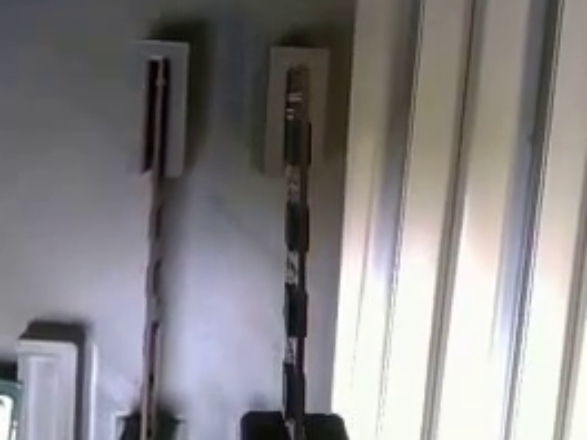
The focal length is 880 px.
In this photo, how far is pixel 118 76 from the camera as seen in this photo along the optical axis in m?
0.244

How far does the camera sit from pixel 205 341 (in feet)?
0.843

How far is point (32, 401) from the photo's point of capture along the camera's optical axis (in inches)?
9.71

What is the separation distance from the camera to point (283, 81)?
242mm

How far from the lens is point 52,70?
243 mm

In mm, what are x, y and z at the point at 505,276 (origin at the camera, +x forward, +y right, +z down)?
(265, 62, 16)

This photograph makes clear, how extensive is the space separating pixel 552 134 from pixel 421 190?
0.135ft

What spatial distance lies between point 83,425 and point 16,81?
101 mm

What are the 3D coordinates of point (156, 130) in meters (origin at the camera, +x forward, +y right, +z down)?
(0.230, -0.036, -0.024)

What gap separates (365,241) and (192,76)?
69mm

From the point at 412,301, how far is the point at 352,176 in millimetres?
41

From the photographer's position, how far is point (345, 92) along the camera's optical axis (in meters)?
0.251

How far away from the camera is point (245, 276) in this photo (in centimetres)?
25.5

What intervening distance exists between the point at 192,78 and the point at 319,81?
0.036 m

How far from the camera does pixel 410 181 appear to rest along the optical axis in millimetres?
259

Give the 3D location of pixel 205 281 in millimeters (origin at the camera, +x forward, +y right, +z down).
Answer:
(254, -26, 17)

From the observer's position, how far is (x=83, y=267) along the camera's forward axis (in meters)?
0.252

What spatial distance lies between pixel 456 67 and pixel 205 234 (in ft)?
0.285
